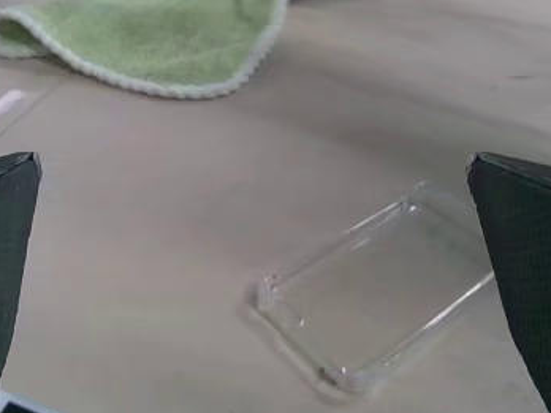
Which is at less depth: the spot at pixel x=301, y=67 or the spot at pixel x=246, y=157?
the spot at pixel x=246, y=157
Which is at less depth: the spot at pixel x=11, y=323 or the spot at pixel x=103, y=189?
the spot at pixel x=11, y=323
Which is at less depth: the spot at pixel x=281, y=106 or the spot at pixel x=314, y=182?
the spot at pixel x=314, y=182
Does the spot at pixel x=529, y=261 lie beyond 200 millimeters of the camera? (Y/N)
N
